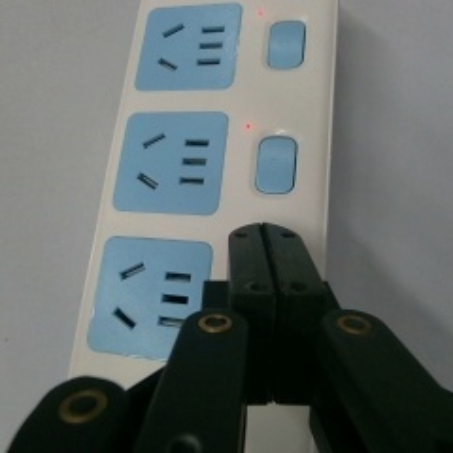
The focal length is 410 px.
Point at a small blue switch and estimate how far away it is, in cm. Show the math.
Location: (276, 174)
Edges: (276, 136), (276, 193)
Size in the image = 193 - 136 = 57 px
Physical size ≈ 1.7 cm
Distance from the camera = focal length × physical size / size in the image = 410 × 1.7 / 57 = 12.2 cm
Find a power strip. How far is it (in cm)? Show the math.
Location: (219, 155)
Edges: (108, 171), (325, 211)
Size in the image = √((325 - 108)² + (211 - 171)²) = 221 px
Physical size ≈ 6.8 cm
Distance from the camera = focal length × physical size / size in the image = 410 × 6.8 / 221 = 12.6 cm
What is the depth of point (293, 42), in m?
0.130
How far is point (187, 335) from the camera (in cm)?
6.8
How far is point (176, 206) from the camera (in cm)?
12.3
